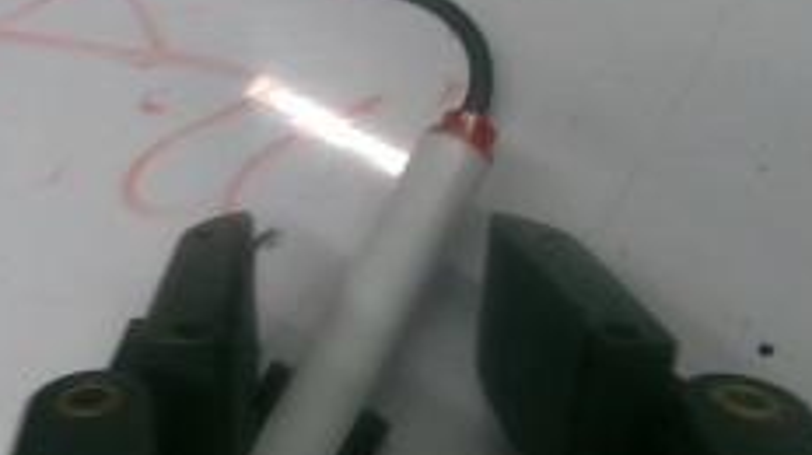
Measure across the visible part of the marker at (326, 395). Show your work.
Real span ≈ 1.0 cm
Endpoints: (294, 378), (359, 413)
Apparent span = √((359 - 294)² + (413 - 378)²) = 74 px
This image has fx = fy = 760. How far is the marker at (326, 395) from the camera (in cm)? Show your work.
Depth = focal length · real span / apparent span = 760 · 1.0 / 74 = 10.3 cm
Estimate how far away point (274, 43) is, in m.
0.133
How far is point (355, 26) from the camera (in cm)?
13.0
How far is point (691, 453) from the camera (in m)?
0.063
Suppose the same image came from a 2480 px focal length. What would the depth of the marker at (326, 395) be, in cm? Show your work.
Depth = focal length · real span / apparent span = 2480 · 1.0 / 74 = 33.5 cm
